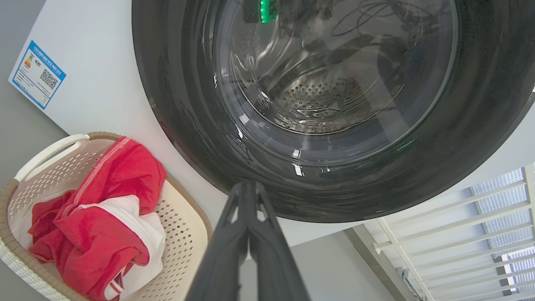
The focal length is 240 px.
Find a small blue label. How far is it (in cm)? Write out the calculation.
Position in the image: (38, 77)
Opposite edges: (21, 60), (55, 91)
Size in the image = √((55 − 21)² + (91 − 60)²) = 46 px
Actual size ≈ 6.4 cm
Depth = focal length × actual size ÷ size in the image = 240 × 6.4 ÷ 46 = 33.4 cm
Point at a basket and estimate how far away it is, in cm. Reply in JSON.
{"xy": [56, 170], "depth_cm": 31.1}
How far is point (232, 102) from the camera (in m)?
0.353
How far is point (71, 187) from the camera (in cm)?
35.0
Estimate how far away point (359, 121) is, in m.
0.347
